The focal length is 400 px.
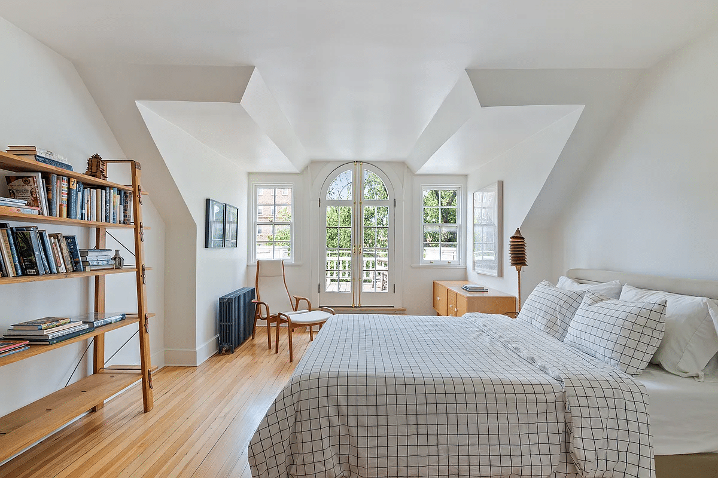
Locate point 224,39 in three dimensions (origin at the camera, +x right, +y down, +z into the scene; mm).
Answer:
(-792, -1171, 2348)

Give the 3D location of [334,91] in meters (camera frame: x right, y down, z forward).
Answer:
(-0.19, -1.13, 3.07)

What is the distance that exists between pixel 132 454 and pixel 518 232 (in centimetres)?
353

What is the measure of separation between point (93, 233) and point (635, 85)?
13.5 ft

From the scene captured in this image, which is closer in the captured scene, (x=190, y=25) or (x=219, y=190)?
(x=190, y=25)

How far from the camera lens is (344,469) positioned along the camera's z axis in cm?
174

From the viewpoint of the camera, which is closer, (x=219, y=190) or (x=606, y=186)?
(x=606, y=186)

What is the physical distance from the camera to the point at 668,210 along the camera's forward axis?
2609mm

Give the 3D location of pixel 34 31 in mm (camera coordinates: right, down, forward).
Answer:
(-1889, -1210, 2328)

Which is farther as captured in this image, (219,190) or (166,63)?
(219,190)

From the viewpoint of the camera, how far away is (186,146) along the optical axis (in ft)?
12.6

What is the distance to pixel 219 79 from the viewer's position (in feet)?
9.15

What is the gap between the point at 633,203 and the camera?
294 cm

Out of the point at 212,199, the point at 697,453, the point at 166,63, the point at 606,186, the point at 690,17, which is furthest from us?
the point at 212,199

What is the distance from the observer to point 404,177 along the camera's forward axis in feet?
19.4

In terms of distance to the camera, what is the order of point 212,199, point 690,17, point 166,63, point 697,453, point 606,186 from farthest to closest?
1. point 212,199
2. point 606,186
3. point 166,63
4. point 690,17
5. point 697,453

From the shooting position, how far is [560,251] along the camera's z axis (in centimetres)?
405

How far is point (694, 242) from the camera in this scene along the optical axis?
2.40 meters

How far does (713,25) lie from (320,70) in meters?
2.27

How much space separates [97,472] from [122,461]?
0.13m

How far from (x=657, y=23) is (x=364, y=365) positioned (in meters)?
2.41

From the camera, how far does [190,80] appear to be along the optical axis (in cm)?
280

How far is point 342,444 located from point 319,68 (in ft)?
7.40
